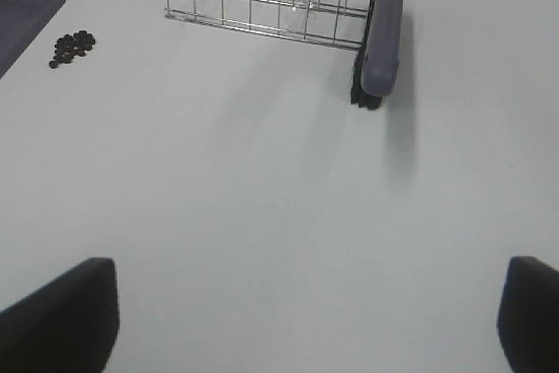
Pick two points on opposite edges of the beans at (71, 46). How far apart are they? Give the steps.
Physical size ≈ 5.4 cm
Edges: (52, 57), (92, 35)
Size in the image = √((92 − 52)² + (57 − 35)²) = 46 px
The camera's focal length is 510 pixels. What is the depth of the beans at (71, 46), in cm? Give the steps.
Depth = focal length × physical size ÷ size in the image = 510 × 5.4 ÷ 46 = 59.9 cm
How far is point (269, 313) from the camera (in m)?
0.386
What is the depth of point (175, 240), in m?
0.423
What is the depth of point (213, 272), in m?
0.406
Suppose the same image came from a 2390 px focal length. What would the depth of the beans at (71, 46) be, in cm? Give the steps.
Depth = focal length × physical size ÷ size in the image = 2390 × 5.4 ÷ 46 = 280.6 cm
